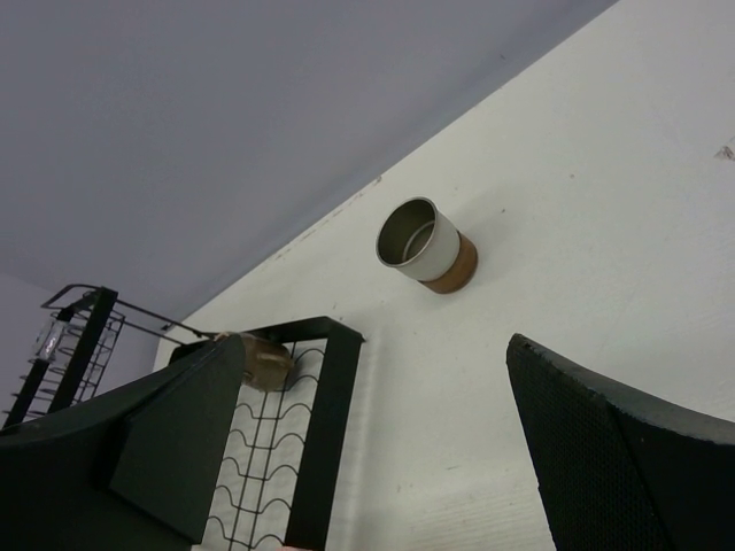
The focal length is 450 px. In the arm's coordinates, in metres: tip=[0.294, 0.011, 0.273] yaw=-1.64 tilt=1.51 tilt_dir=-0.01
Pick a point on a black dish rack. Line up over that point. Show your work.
Black dish rack: at (273, 490)
Going straight down, the gripper lands at: (633, 468)
Offset right in the image ~ -0.370 m
Offset up in the image ~ 0.025 m (measured in the arm's xy plane; from this camera angle, the point appears below the landing spot)
Image right, in the arm's axes = (cos(yaw), sin(yaw)) = (cos(-1.64), sin(-1.64)) = (-0.069, -0.998)
Image up, in the arm's axes = (-sin(yaw), cos(yaw)) = (0.998, -0.069)
Move = offset right * image right + offset up * image up = -0.370 * (-0.069, -0.998) + 0.025 * (0.998, -0.069) = (0.050, 0.368) m
Goal = tip + move = (0.294, 0.011) + (0.050, 0.368) = (0.344, 0.379) m
Distance to move = sqrt(0.050**2 + 0.368**2) = 0.371 m
Already lined up (within 0.02 m)? 0.371 >= 0.02, so no
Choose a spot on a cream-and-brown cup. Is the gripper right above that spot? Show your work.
Cream-and-brown cup: at (440, 266)
Going straight down, the gripper lands at: (633, 468)
Offset right in the image ~ -0.105 m
Offset up in the image ~ 0.195 m
Image right, in the arm's axes = (cos(yaw), sin(yaw)) = (cos(-1.64), sin(-1.64)) = (-0.069, -0.998)
Image up, in the arm's axes = (-sin(yaw), cos(yaw)) = (0.998, -0.069)
Move = offset right * image right + offset up * image up = -0.105 * (-0.069, -0.998) + 0.195 * (0.998, -0.069) = (0.202, 0.091) m
Goal = tip + move = (0.294, 0.011) + (0.202, 0.091) = (0.496, 0.102) m
Distance to move = sqrt(0.202**2 + 0.091**2) = 0.222 m
Lined up (within 0.02 m)? 0.222 >= 0.02, so no
